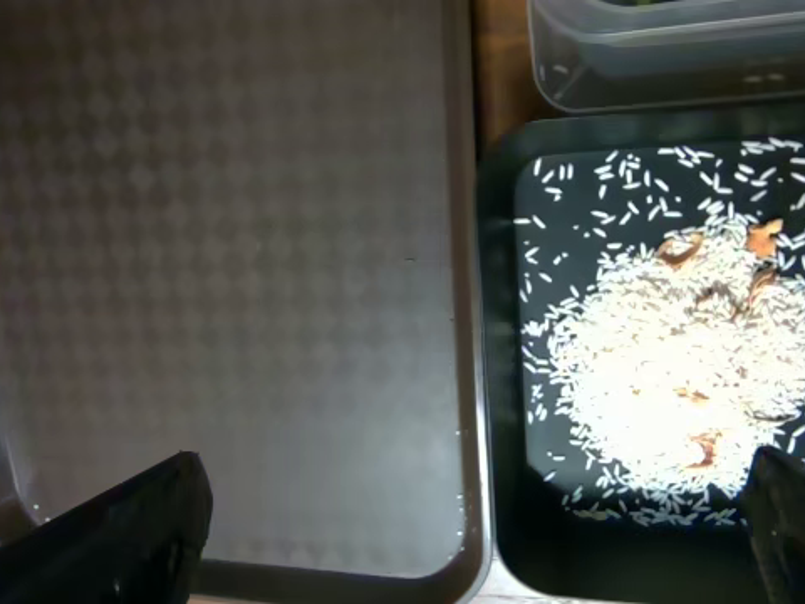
In the left-right direction, the black tray at x=614, y=561 is displaced from the claw by 6.6 cm to the right.
To be level with the black tray at x=614, y=561, the gripper must still advance 10.1 cm.
For the jaws to point directly at the black tray at x=614, y=561, the camera frame direction is down.
